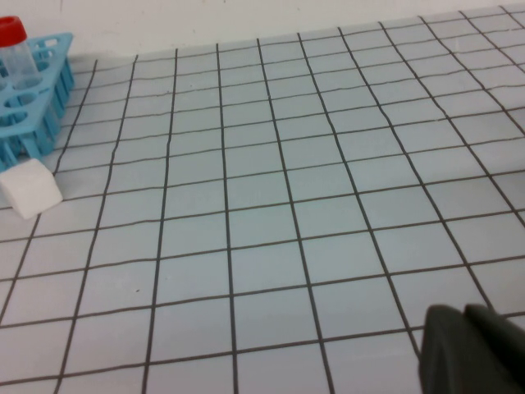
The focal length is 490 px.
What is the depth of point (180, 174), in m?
0.396
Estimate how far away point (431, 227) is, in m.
0.332
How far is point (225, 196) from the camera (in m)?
0.372
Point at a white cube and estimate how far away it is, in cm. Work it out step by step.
Position in the image: (28, 185)
Edge pixels: (18, 165), (41, 211)
Span in the image = sqrt((41 - 18)^2 + (211 - 165)^2) = 51 px
Actual span: about 3.8 cm
Distance = focal length * actual span / span in the image = 490 * 3.8 / 51 = 36.5 cm
